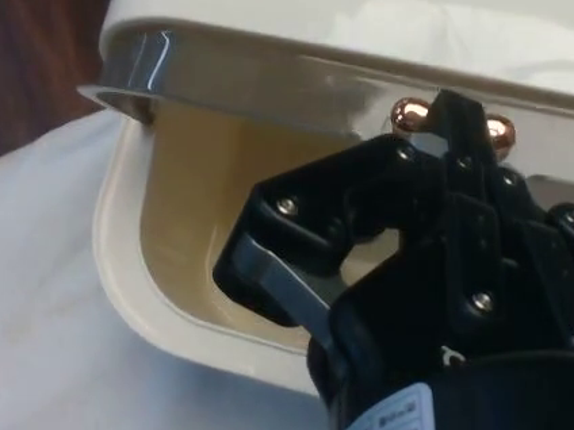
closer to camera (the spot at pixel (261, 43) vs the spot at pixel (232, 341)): the spot at pixel (261, 43)
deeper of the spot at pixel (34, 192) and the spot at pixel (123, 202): the spot at pixel (34, 192)
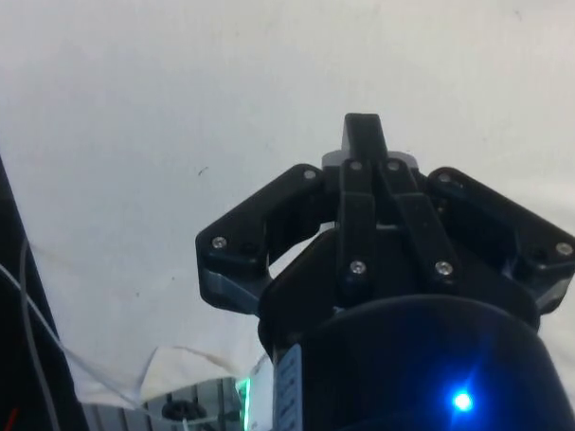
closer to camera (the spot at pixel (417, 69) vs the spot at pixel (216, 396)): the spot at pixel (417, 69)
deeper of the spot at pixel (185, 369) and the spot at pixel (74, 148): the spot at pixel (185, 369)
